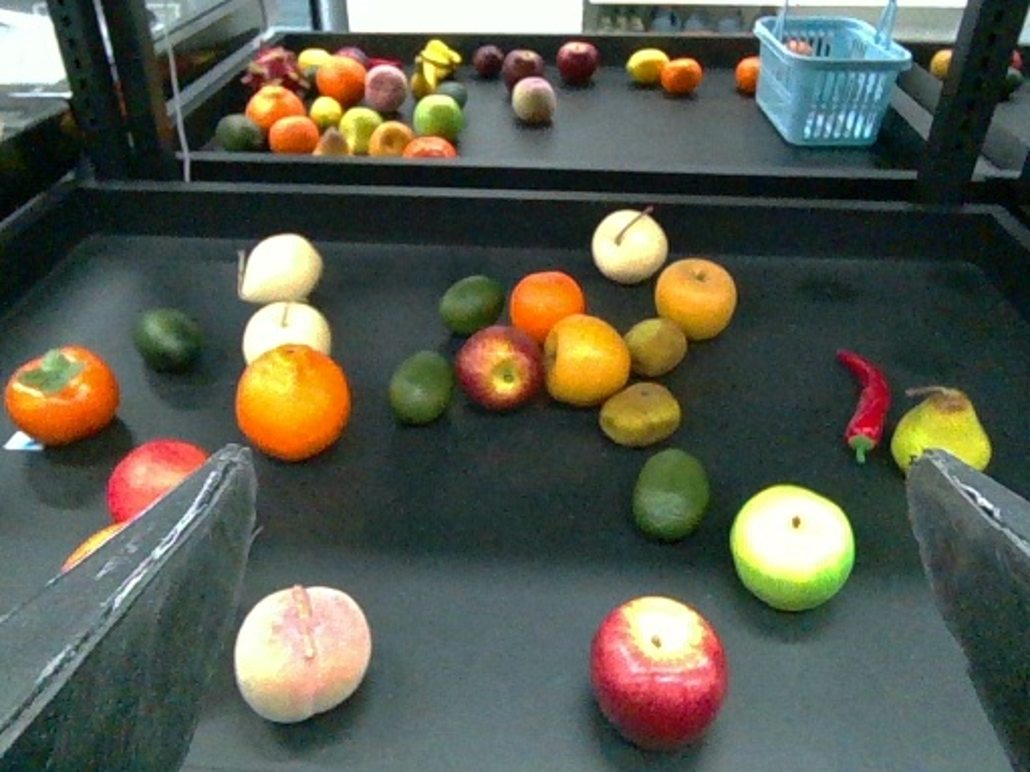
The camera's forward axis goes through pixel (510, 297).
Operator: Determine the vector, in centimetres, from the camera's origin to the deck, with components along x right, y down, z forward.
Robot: (-2.9, 19.6, 62.4)
